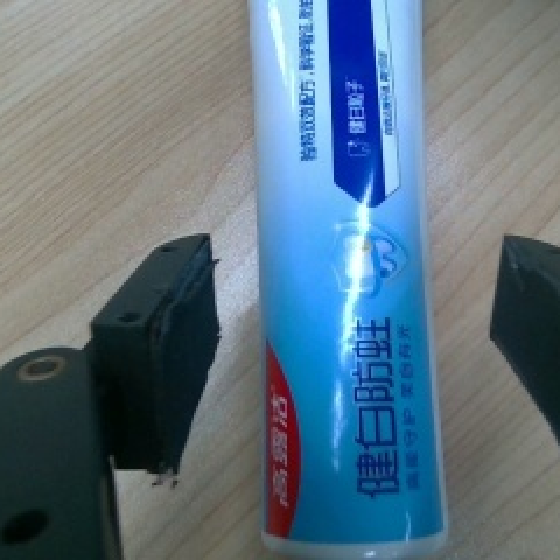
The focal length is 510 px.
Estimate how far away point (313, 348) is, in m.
0.10
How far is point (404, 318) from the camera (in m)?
0.10
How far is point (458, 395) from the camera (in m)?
0.13
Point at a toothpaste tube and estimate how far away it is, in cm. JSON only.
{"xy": [353, 491], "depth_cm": 9.2}
